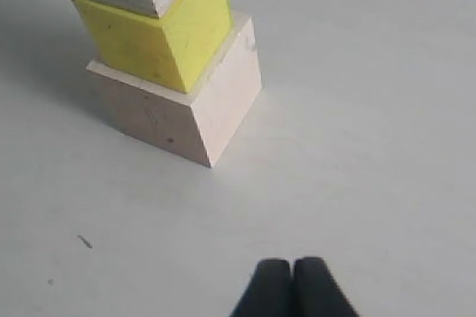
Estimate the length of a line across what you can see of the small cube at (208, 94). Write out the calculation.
True size ≈ 11.1 cm
Edges: (117, 126), (260, 77)
Size in the image = √((260 - 117)² + (126 - 77)²) = 151 px
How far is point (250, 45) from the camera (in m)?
0.398
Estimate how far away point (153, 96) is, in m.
0.361
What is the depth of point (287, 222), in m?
0.390
